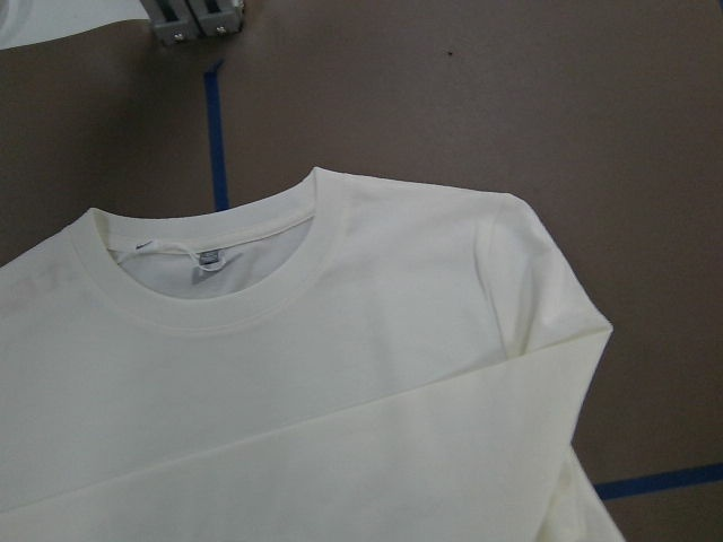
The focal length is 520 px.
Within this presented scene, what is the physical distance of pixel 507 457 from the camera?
0.330m

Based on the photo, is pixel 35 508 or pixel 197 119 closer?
pixel 35 508

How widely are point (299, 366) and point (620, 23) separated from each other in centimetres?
35.3

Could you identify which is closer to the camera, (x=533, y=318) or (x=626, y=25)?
(x=533, y=318)

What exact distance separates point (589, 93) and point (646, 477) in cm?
26.7

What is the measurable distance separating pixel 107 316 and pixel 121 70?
0.198 meters

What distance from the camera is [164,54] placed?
1.362ft

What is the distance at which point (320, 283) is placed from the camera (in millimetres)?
363

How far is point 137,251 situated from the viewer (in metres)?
0.375

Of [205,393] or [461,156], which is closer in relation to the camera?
[205,393]

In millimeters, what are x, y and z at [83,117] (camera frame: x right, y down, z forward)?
(-218, -118, 406)

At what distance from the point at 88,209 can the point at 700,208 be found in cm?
43.9

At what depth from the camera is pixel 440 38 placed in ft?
1.328

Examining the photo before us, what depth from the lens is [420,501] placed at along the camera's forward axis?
326 millimetres

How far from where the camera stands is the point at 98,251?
1.233ft

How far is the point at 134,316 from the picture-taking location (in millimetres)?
365

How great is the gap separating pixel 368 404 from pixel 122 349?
0.174m

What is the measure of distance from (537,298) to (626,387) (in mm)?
79

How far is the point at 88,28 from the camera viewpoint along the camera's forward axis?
43.1cm

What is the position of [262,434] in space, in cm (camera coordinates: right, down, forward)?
(-6.5, 10.8, 34.1)

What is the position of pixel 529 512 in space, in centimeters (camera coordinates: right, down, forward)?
(10.2, 14.9, 32.0)
